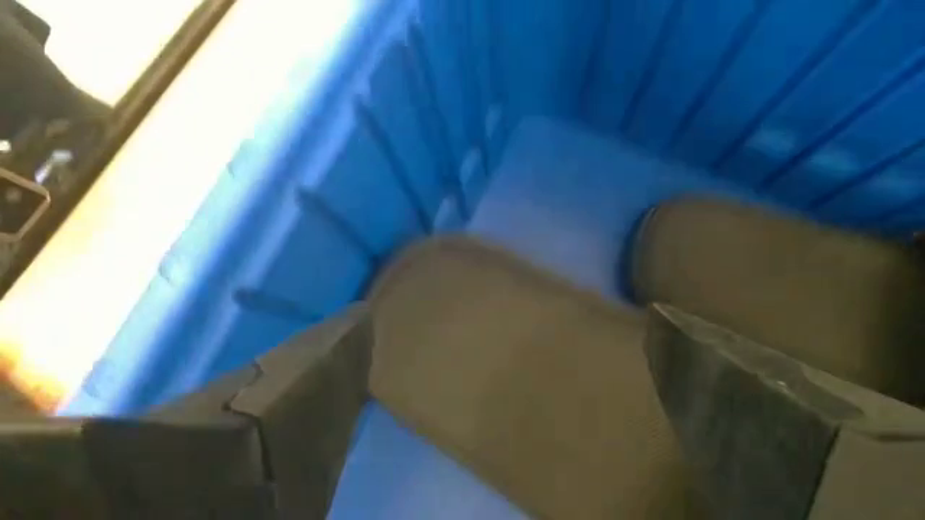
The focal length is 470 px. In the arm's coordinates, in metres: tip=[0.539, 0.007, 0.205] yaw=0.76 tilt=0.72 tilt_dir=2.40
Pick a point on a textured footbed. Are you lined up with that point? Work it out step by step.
Textured footbed: pixel (512, 373)
Where the gripper would land if lowered straight down: (496, 389)
Error right in the picture ≈ 0.008 m
Error up in the picture ≈ 0.007 m
Picture right, in the arm's axes = (cos(yaw), sin(yaw)) = (cos(0.76), sin(0.76)) = (0.725, 0.689)
Picture up, in the arm's axes = (-sin(yaw), cos(yaw)) = (-0.689, 0.725)
Move = error right × picture right + error up × picture up = 0.008 × (0.725, 0.689) + 0.007 × (-0.689, 0.725) = (0.001, 0.011) m
Goal = tip + move = (0.539, 0.007) + (0.001, 0.011) = (0.540, 0.018) m
Length of the move = √(0.001² + 0.011²) = 0.011 m
Lined up (within 0.02 m)? 0.011 < 0.02, so yes
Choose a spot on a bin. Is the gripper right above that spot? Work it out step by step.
Bin: pixel (506, 122)
Where the gripper would land if lowered straight down: (496, 389)
Error right in the picture ≈ 0.011 m
Error up in the picture ≈ 0.173 m
Picture right, in the arm's axes = (cos(yaw), sin(yaw)) = (cos(0.76), sin(0.76)) = (0.725, 0.689)
Picture up, in the arm's axes = (-sin(yaw), cos(yaw)) = (-0.689, 0.725)
Move = error right × picture right + error up × picture up = 0.011 × (0.725, 0.689) + 0.173 × (-0.689, 0.725) = (-0.111, 0.133) m
Goal = tip + move = (0.539, 0.007) + (-0.111, 0.133) = (0.428, 0.140) m
Length of the move = √((-0.111)² + 0.133²) = 0.173 m
Lined up (within 0.02 m)? 0.173 ≥ 0.02, so no
